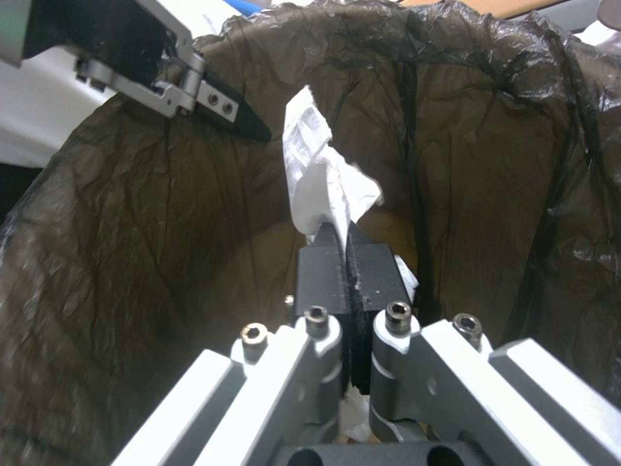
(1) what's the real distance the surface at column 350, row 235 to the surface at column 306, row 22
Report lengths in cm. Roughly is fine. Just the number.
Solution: 19
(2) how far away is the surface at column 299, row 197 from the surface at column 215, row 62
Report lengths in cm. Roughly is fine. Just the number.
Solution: 16
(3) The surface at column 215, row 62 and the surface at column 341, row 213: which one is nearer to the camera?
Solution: surface at column 341, row 213
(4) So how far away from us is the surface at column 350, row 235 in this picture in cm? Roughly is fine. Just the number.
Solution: 13
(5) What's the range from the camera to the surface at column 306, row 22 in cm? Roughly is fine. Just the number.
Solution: 26
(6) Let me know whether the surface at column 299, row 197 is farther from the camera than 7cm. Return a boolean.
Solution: True
